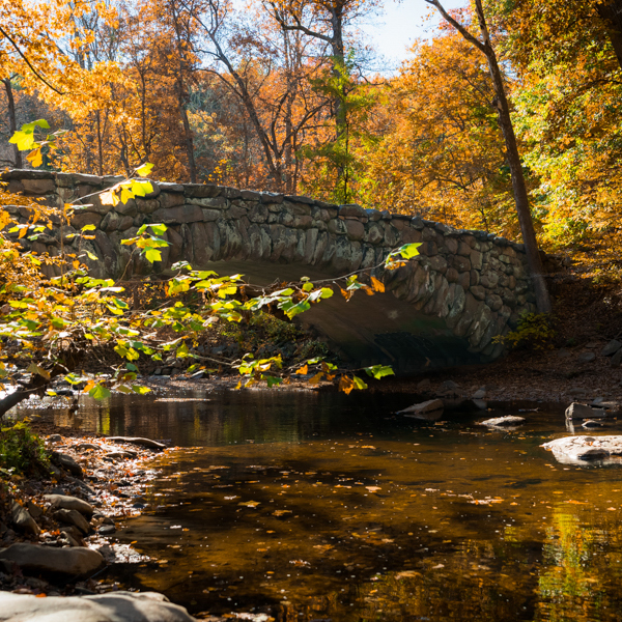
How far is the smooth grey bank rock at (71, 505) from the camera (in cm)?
392.6
